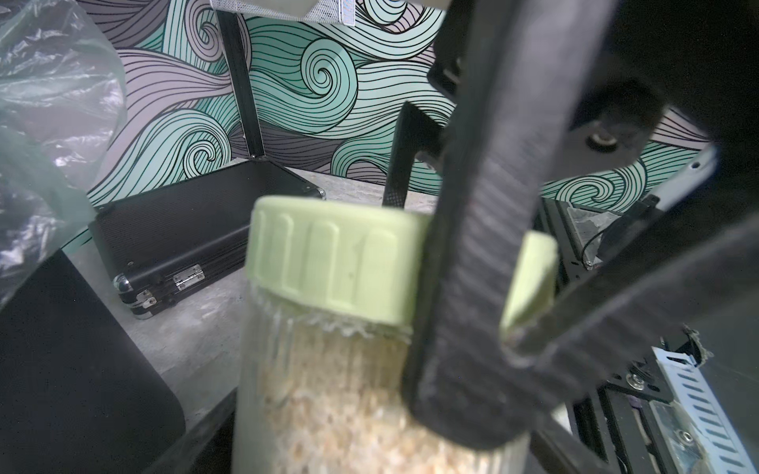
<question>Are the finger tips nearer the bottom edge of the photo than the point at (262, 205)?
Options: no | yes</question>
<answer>yes</answer>
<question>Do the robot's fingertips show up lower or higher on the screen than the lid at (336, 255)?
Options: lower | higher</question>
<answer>lower</answer>
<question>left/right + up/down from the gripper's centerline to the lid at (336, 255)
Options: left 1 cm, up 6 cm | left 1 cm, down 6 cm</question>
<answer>left 1 cm, up 6 cm</answer>
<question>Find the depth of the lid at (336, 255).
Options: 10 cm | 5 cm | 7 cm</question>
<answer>5 cm</answer>
